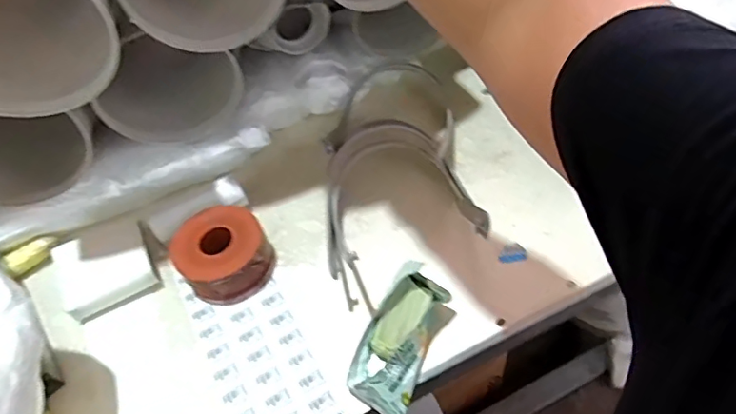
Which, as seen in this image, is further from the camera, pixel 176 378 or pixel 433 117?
pixel 433 117

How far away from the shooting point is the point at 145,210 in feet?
2.265

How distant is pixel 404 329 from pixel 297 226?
208 mm

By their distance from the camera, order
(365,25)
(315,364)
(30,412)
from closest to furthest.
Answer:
(30,412) < (315,364) < (365,25)

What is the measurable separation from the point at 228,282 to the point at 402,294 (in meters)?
0.190

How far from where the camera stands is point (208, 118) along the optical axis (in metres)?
0.710

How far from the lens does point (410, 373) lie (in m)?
0.514

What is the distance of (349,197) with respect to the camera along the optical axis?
671 millimetres

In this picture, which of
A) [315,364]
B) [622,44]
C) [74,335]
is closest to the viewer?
[622,44]

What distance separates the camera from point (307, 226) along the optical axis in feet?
2.178

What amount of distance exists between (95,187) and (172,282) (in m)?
0.158

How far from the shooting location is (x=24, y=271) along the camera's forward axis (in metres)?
0.663

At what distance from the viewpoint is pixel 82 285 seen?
2.047 ft

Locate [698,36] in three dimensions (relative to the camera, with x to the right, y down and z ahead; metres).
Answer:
(0.138, -0.072, 0.211)

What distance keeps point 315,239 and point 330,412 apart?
21.4cm

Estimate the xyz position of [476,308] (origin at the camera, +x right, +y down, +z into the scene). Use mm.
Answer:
(119, 111, 564)

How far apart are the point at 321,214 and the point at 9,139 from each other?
0.352m

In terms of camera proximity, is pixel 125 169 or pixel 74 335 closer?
pixel 74 335

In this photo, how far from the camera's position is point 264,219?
26.28 inches

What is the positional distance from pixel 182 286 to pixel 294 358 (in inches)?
6.66

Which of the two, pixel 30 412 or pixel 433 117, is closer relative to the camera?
pixel 30 412

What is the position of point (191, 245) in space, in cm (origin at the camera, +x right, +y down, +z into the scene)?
(-19.1, 4.3, 60.8)

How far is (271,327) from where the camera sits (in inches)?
22.86
